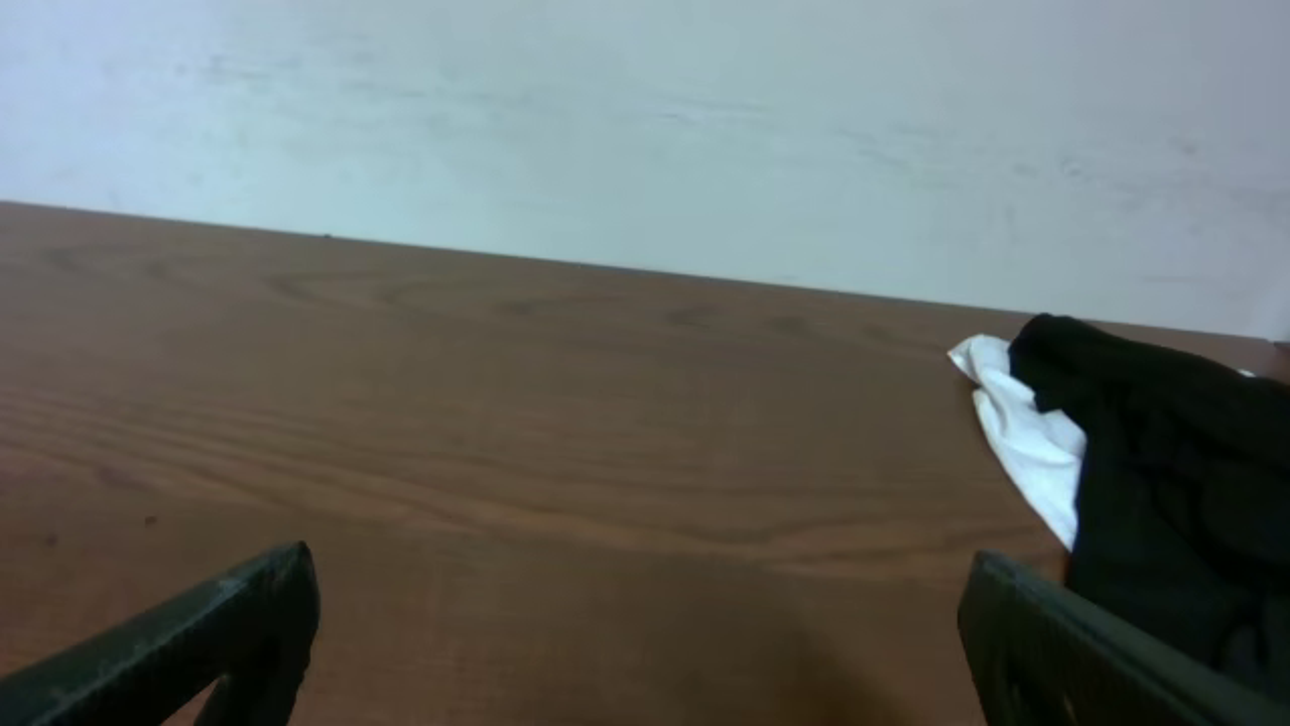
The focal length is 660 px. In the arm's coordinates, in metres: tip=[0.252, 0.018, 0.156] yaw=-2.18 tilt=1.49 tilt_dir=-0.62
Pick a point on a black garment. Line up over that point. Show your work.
Black garment: at (1180, 557)
Where the gripper would land: below the image
Gap right in the image ~ 0.278 m
Gap up in the image ~ 0.172 m
Image right, in the arm's axes = (cos(yaw), sin(yaw)) = (cos(-2.18), sin(-2.18)) = (-0.572, -0.820)
Image up, in the arm's axes = (-sin(yaw), cos(yaw)) = (0.820, -0.572)
Move = gap right * image right + gap up * image up = 0.278 * (-0.572, -0.820) + 0.172 * (0.820, -0.572) = (-0.018, -0.326) m
Goal = tip + move = (0.252, 0.018) + (-0.018, -0.326) = (0.234, -0.308) m
Distance to move = sqrt((-0.018)**2 + (-0.326)**2) = 0.326 m
Lined up before moving (within 0.02 m)? 0.326 >= 0.02, so no
